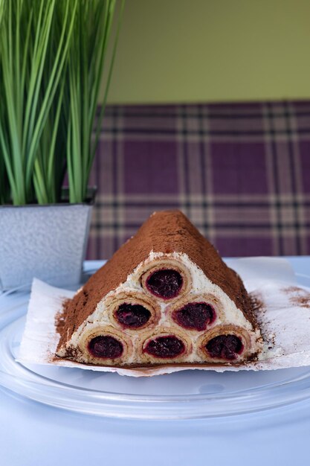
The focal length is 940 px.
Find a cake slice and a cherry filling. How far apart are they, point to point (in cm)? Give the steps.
Cake slice: pixel (160, 304), depth ≈ 61.5 cm
Cherry filling: pixel (195, 316), depth ≈ 61.8 cm
Offset across the image ≈ 2.4 cm
Depth offset = 61.8 - 61.5 = 0.3 cm
Total distance = sqrt(offset across the image^2 + depth offset^2) = sqrt(2.4^2 + 0.3^2) = 2.4 cm
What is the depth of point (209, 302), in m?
0.615
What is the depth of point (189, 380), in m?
0.578
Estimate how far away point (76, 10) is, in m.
0.740
